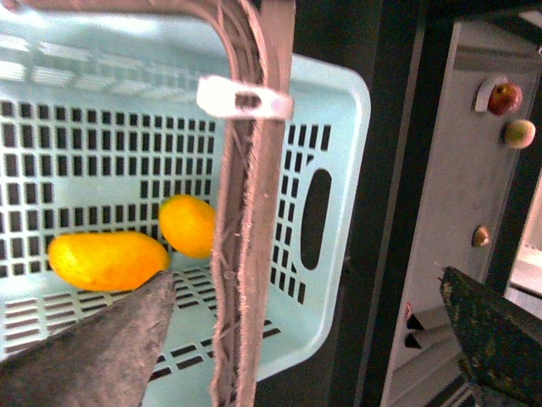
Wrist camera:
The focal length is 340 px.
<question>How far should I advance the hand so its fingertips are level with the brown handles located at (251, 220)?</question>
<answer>Around 0.016 metres forward.</answer>
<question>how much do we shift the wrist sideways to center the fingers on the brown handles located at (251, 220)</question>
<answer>I'd say 0.017 metres left.</answer>
